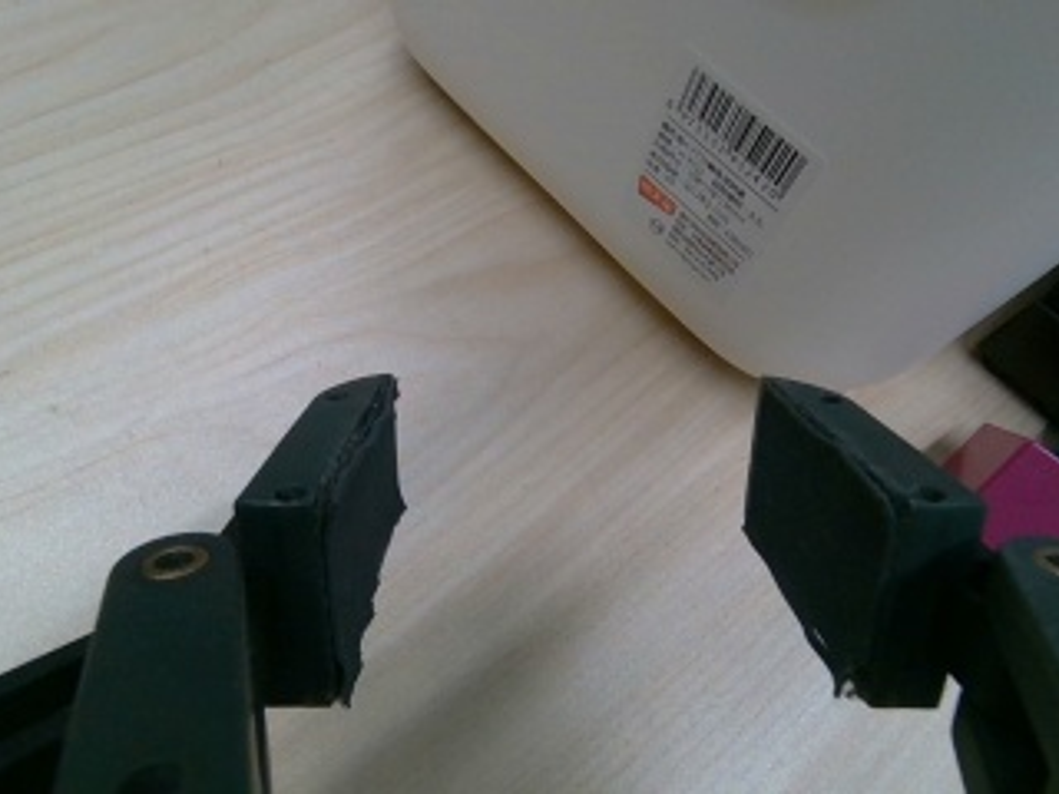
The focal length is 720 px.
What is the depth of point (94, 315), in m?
0.151
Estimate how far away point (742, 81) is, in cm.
11.1
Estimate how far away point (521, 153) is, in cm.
17.1
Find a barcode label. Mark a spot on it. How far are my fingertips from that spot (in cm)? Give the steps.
Where the fingertips would meet: at (577, 444), depth ≈ 11.4 cm
Barcode label: at (756, 143), depth ≈ 11.5 cm
Ahead = object depth − fingertip depth = 11.5 − 11.4 = 0.1 cm
Right of the fingertips ≈ 2.9 cm
Down from the fingertips ≈ -4.8 cm
Total distance = √(ahead² + right² + down²) = √(0.1² + 2.9² + (-4.8)²) = 5.6 cm
